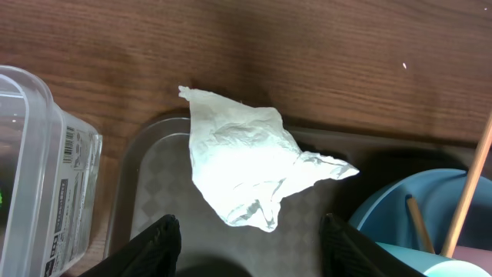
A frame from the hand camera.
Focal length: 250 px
Say whether the white tissue is less than 0.08m from the pincer tips. (yes/no)
=> No.
